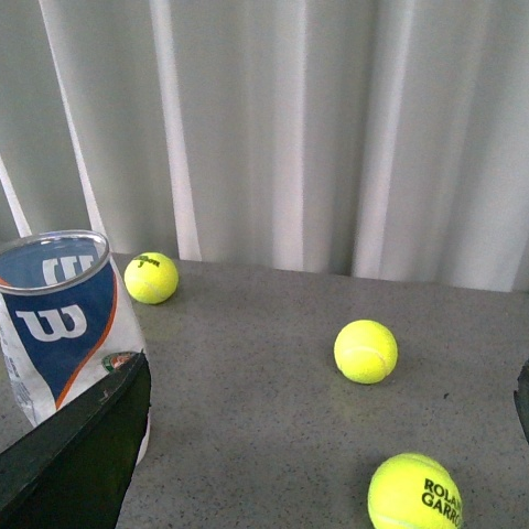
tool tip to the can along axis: 14.4cm
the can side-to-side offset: left: 14.8cm
